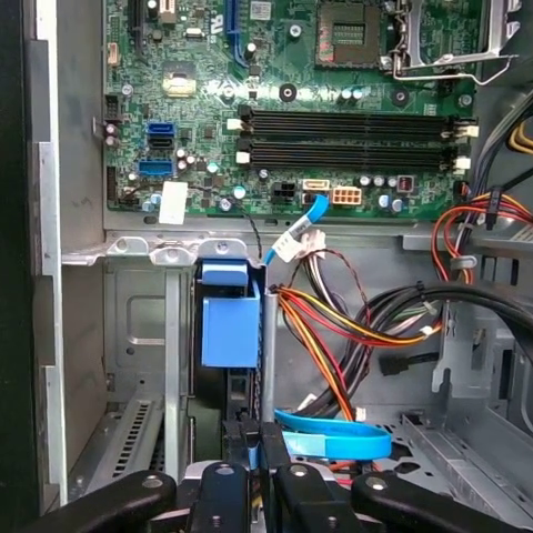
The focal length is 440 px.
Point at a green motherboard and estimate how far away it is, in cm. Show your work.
Pixel: (230, 99)
Edge pixels: (104, 105), (471, 111)
Apparent size = √((471 − 104)² + (111 − 105)²) = 367 px
Actual size ≈ 24.2 cm
Depth = focal length × actual size / apparent size = 440 × 24.2 / 367 = 29.0 cm
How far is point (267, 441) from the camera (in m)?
0.137
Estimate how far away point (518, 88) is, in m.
0.297
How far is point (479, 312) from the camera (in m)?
0.264
